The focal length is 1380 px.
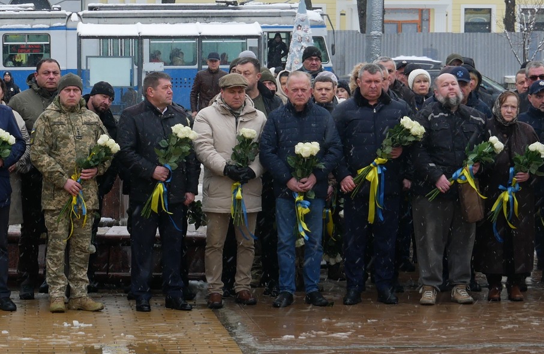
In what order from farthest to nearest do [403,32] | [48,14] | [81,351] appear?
[403,32] > [48,14] > [81,351]

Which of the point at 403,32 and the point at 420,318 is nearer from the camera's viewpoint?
the point at 420,318

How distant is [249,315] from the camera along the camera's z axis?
11.3 metres

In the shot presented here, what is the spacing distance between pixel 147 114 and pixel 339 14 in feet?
132

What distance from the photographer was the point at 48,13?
1336 inches

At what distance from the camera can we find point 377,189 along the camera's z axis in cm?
1177

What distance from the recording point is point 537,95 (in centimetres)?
1286

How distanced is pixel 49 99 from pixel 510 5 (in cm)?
3673

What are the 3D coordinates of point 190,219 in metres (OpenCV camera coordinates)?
(-0.73, 0.39, 12.40)

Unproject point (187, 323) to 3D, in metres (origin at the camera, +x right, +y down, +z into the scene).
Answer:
(-0.67, 1.16, 10.90)

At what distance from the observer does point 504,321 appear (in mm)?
11078

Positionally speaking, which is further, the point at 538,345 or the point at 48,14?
the point at 48,14

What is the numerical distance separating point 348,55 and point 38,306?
35760 millimetres

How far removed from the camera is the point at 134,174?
11.5 m

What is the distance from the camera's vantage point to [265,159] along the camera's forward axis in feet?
38.3

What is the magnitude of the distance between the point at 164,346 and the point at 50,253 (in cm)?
202

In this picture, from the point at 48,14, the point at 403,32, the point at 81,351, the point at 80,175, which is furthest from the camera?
the point at 403,32

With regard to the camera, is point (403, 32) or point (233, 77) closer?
point (233, 77)

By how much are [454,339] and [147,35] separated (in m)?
24.3

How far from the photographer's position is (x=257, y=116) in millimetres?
11951

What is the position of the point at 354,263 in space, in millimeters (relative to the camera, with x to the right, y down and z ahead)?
(710, 745, 11927)

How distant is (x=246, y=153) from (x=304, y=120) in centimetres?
59

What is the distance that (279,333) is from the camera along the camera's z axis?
10452 millimetres
